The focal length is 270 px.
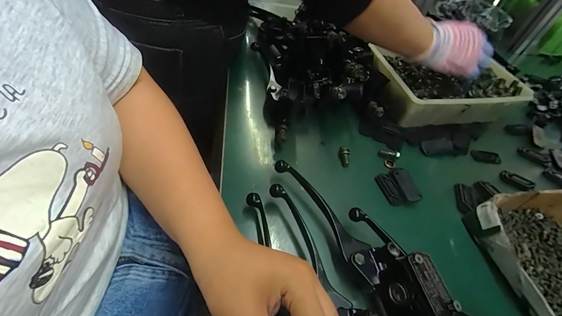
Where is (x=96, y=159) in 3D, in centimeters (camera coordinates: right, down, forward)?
(-11.5, 0.1, 16.9)

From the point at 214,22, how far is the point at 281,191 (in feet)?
0.940

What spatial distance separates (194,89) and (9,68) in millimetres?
330

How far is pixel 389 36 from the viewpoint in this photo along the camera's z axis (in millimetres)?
352

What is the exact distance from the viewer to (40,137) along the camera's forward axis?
0.455 feet

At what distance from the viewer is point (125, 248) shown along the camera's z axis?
0.840 feet

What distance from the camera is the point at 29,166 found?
13.8cm

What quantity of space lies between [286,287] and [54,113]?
17.2 centimetres

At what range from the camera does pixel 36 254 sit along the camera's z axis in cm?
13.7

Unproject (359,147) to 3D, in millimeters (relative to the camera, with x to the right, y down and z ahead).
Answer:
(122, -16, 420)

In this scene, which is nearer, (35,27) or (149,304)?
(35,27)

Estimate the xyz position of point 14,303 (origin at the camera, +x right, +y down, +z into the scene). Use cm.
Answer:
(-12.7, 6.9, 12.9)

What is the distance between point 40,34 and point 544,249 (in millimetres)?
523

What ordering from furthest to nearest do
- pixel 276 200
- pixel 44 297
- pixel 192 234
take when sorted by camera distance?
pixel 276 200 → pixel 192 234 → pixel 44 297

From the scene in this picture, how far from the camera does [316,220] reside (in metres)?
0.320

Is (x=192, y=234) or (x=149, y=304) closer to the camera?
(x=192, y=234)

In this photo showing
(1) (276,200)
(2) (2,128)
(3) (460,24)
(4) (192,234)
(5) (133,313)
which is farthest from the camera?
(3) (460,24)

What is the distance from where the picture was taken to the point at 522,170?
43.5 centimetres

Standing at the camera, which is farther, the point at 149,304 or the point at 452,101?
the point at 452,101

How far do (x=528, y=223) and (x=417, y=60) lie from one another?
0.847 feet

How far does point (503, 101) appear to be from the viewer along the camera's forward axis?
0.419 m

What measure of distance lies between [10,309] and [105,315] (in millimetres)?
125

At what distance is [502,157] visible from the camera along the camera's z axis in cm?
45.0
